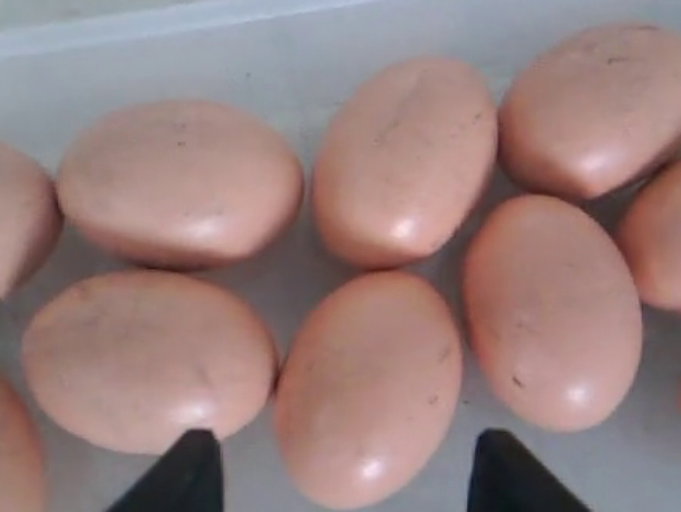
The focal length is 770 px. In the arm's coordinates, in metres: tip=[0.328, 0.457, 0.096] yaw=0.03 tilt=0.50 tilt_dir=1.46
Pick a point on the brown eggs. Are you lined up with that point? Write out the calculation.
Brown eggs: pixel (368, 389)
Where the gripper would land: (332, 459)
Gap right in the picture ≈ 0.008 m
Gap up in the picture ≈ 0.014 m
Picture right, in the arm's axes = (cos(yaw), sin(yaw)) = (cos(0.03), sin(0.03)) = (1.000, 0.030)
Picture up, in the arm's axes = (-sin(yaw), cos(yaw)) = (-0.030, 1.000)
Move = gap right × picture right + gap up × picture up = 0.008 × (1.000, 0.030) + 0.014 × (-0.030, 1.000) = (0.008, 0.014) m
New position = tip + move = (0.328, 0.457) + (0.008, 0.014) = (0.336, 0.471) m
Distance to move = √(0.008² + 0.014²) = 0.016 m
Lined up (within 0.02 m)? 0.016 < 0.02, so yes
